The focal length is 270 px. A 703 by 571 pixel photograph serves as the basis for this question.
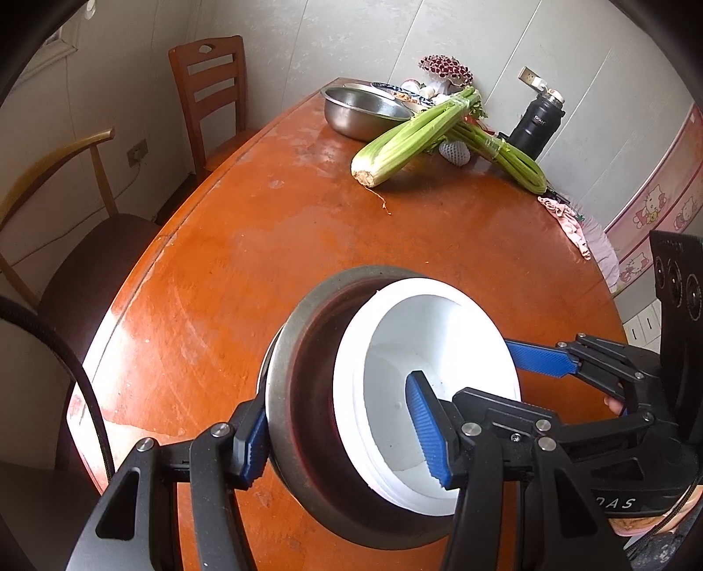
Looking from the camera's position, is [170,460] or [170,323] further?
[170,323]

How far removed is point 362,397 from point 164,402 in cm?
13.9

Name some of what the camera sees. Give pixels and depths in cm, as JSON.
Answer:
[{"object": "table", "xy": [272, 246], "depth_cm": 22.6}]

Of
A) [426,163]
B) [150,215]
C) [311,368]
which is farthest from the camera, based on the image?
[150,215]

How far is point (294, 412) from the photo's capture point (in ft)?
0.304

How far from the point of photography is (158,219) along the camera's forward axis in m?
0.981

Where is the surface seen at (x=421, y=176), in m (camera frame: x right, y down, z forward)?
(0.111, -0.200, 0.369)

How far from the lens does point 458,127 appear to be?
393 mm

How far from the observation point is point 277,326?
18.9cm

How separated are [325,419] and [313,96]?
0.667 m

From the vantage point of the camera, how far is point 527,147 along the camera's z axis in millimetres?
515

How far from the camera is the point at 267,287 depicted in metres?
0.204

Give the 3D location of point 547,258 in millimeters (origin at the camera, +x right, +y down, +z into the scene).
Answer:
(348, -86, 372)

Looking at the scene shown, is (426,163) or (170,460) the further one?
(426,163)

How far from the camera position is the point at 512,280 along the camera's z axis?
297 millimetres

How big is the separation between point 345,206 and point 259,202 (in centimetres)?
9.2

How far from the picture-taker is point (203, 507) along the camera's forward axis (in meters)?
0.044

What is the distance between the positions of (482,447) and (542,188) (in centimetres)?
73.1
